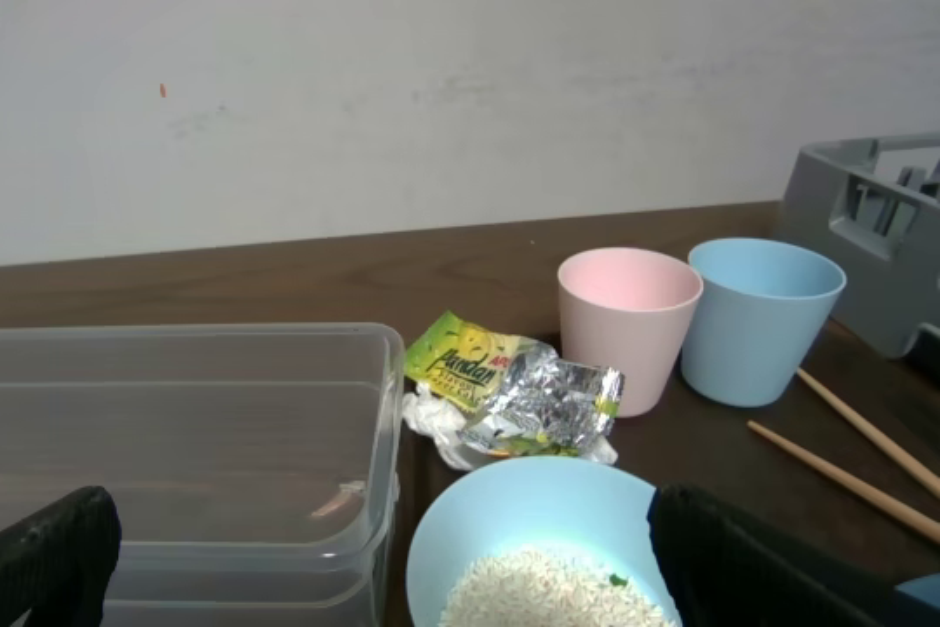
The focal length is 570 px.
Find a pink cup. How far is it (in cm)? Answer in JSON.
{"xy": [627, 323], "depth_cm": 29.0}
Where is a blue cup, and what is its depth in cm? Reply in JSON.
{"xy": [758, 314], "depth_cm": 29.2}
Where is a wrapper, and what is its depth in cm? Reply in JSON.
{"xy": [514, 392], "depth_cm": 30.4}
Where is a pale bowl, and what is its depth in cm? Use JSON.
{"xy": [540, 467], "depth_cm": 25.1}
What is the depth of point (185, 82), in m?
0.538
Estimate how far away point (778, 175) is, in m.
0.601
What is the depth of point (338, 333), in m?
0.271
